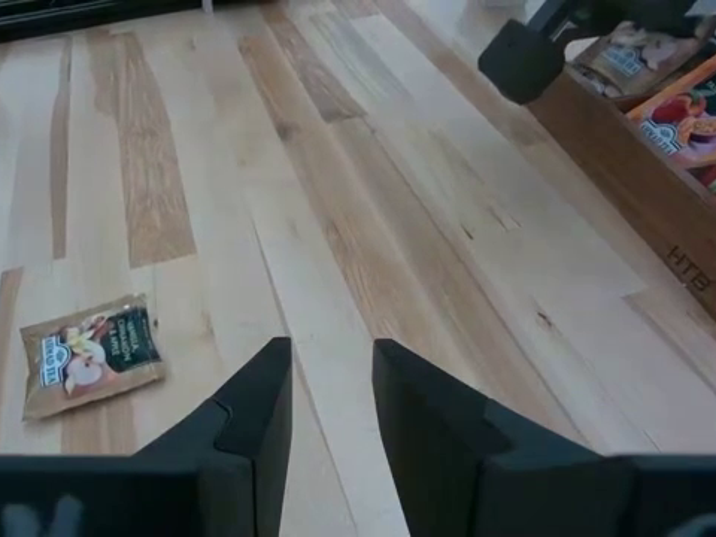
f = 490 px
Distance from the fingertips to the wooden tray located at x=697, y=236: 0.29 meters.
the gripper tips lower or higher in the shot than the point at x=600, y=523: Higher.
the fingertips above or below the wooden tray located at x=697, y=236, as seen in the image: Below.
